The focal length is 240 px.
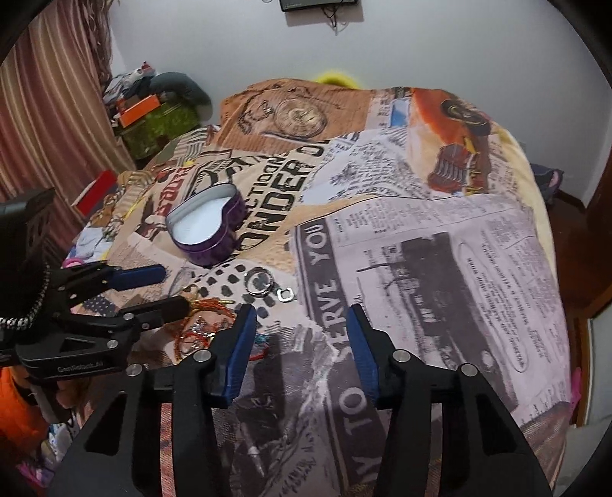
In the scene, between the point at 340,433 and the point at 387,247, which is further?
the point at 387,247

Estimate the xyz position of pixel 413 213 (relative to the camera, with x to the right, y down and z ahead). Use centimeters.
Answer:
(11.0, -3.7, 20.5)

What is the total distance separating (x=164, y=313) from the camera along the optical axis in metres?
0.14

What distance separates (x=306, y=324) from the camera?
150mm

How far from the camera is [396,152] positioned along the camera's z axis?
31.7 cm

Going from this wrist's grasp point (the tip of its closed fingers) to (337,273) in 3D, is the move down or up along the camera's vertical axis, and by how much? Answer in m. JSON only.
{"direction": "up", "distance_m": 0.021}

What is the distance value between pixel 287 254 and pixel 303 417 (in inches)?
4.69

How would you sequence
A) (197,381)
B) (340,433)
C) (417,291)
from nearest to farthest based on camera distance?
(197,381)
(340,433)
(417,291)

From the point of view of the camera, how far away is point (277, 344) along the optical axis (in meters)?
0.14

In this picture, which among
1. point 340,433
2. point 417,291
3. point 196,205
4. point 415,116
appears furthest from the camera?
point 415,116

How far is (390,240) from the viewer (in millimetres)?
189

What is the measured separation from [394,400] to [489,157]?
20.65 inches

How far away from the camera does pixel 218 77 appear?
1.20 meters

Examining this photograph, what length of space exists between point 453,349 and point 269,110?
1.938 ft

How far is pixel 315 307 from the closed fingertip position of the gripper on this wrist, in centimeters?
3.2

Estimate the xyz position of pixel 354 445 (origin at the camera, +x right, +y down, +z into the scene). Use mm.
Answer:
(28, 97, 87)

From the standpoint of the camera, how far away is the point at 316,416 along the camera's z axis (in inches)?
4.09

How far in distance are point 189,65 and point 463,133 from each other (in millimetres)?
1726

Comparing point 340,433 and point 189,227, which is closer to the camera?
point 340,433

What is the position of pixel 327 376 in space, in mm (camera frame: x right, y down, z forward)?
(16, 71, 122)

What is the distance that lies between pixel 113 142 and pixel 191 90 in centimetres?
70.8

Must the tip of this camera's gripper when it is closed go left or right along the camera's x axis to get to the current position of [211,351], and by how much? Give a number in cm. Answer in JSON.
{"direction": "left", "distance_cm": 3.3}

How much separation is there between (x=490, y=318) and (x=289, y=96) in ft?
2.04

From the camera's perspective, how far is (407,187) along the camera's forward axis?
232mm

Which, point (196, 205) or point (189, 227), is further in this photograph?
point (196, 205)

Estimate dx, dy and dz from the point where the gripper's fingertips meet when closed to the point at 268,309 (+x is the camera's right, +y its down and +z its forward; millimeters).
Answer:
(-22, 4, 35)

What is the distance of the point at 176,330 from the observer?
0.501 feet
